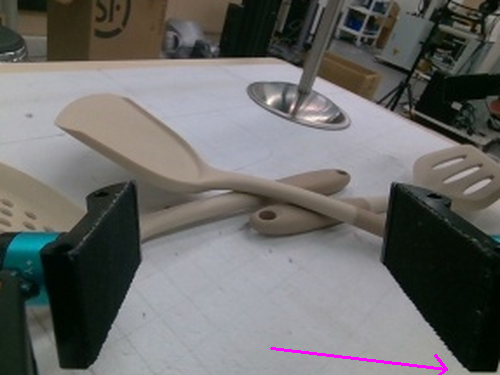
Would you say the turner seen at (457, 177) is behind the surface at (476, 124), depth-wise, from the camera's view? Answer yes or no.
No
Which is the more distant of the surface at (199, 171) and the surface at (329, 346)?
surface at (199, 171)
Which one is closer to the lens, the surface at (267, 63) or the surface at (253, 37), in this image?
surface at (267, 63)
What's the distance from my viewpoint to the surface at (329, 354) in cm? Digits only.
19.6
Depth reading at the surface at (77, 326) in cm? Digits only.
6.6
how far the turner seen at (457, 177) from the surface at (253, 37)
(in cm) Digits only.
251.8
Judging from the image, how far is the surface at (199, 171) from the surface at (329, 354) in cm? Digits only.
13.5
